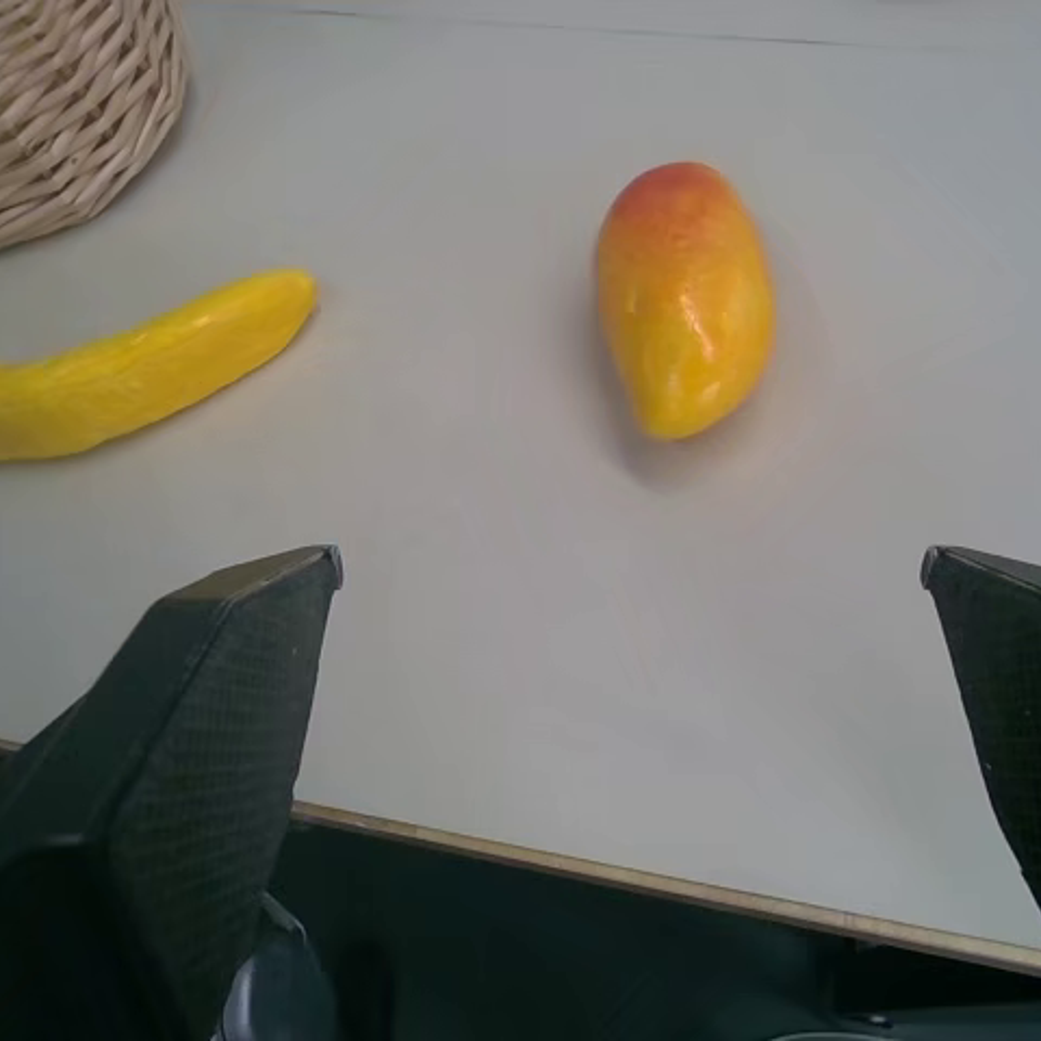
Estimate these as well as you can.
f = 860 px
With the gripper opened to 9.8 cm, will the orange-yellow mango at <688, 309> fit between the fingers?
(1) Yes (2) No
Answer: (1) Yes
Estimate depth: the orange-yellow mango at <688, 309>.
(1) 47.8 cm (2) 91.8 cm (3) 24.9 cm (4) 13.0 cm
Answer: (3) 24.9 cm
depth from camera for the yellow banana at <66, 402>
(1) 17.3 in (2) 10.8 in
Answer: (2) 10.8 in
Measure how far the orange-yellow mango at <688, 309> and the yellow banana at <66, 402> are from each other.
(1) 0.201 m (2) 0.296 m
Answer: (1) 0.201 m
